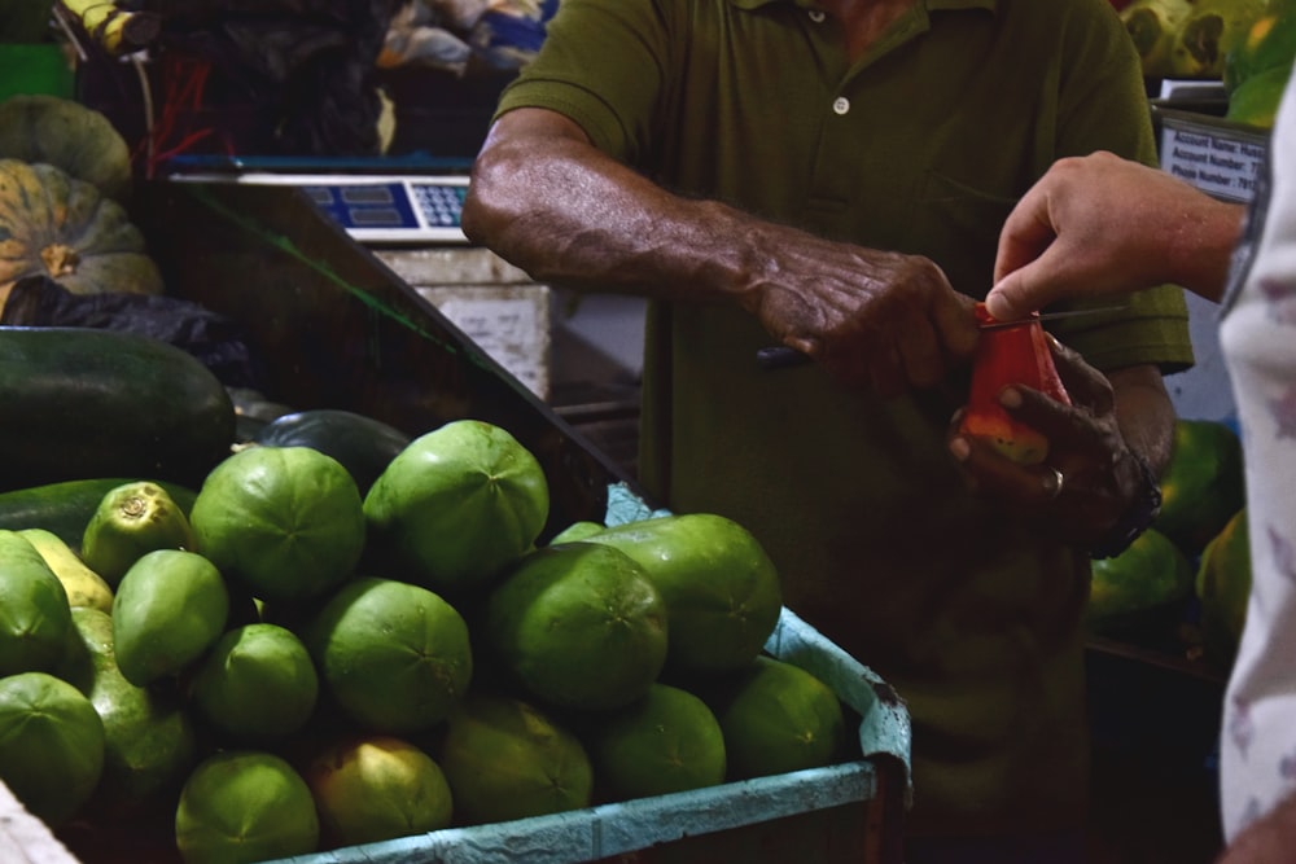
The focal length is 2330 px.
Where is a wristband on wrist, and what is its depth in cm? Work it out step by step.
Position in the image: (1133, 514)
Edge pixels: (1108, 557), (1155, 472)
Size in pixels = √((1155 − 1108)² + (557 − 472)²) = 97 px
Physical size ≈ 7.0 cm
Depth = focal length × physical size ÷ size in pixels = 2330 × 7.0 ÷ 97 = 168.1 cm
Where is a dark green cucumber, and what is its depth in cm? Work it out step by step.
Position in the image: (338, 439)
Edge pixels: (266, 425), (399, 452)
Size in pixels = √((399 − 266)² + (452 − 425)²) = 136 px
Physical size ≈ 9.8 cm
Depth = focal length × physical size ÷ size in pixels = 2330 × 9.8 ÷ 136 = 167.9 cm
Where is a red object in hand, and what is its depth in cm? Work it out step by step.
Position in the image: (1003, 372)
Edge pixels: (1008, 457), (1012, 324)
Size in pixels = √((1012 − 1008)² + (457 − 324)²) = 133 px
Physical size ≈ 8.9 cm
Depth = focal length × physical size ÷ size in pixels = 2330 × 8.9 ÷ 133 = 155.9 cm
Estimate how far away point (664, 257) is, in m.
1.561
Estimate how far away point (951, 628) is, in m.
1.798
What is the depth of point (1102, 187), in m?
1.438
